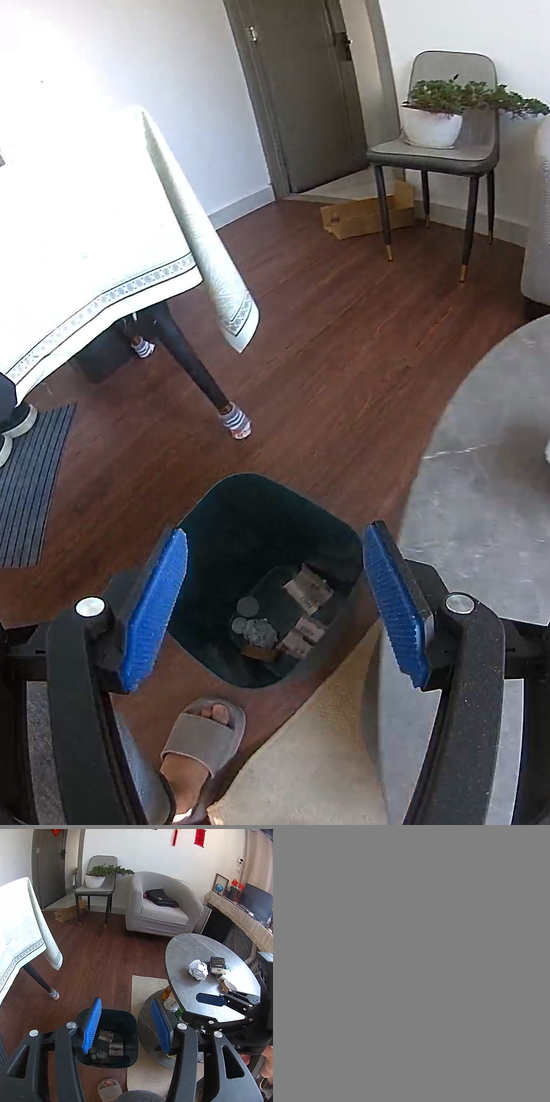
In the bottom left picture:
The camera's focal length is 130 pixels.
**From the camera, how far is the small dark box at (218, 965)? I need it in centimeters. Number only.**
32.5

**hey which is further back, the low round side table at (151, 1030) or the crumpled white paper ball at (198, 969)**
low round side table

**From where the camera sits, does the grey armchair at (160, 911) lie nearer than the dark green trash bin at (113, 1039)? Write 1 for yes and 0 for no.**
0

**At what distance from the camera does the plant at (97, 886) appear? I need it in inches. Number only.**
44.7

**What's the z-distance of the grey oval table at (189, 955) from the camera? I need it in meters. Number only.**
0.385

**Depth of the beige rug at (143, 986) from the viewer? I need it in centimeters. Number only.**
91.2

